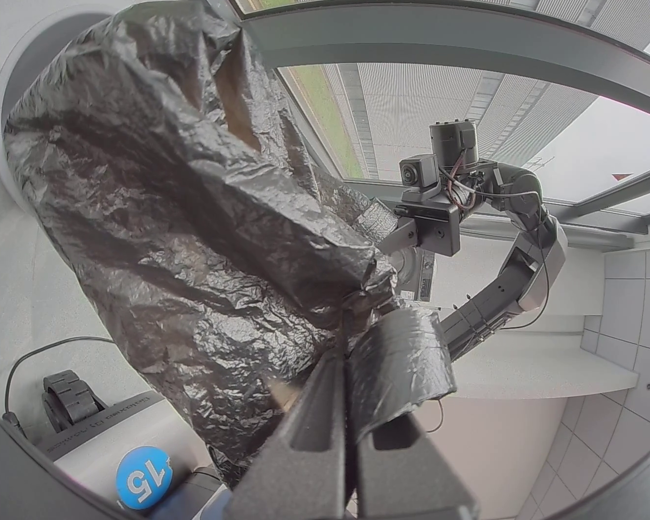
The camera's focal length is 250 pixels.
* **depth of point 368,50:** 42.9 cm.
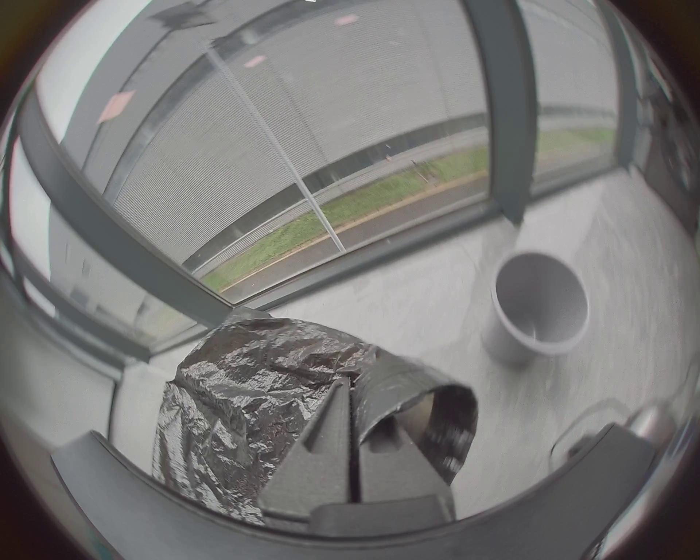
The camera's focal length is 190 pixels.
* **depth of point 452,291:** 58.7 cm.
